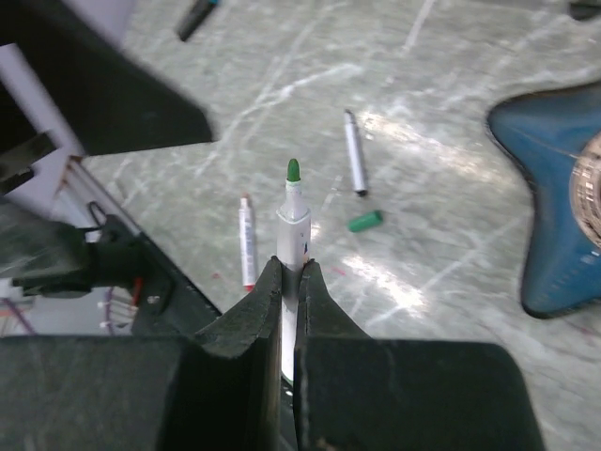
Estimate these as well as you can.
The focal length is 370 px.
the depth at the point at (476, 77), in inches? 11.8 in
Give the 3D distance separating the point at (369, 281) and the point at (243, 58). In inches, please. 12.3 in
i need the depth for the point at (509, 106)
In inches, please. 10.0 in
Seen from the camera, which is farther off, the point at (369, 281) or the point at (267, 28)? The point at (267, 28)
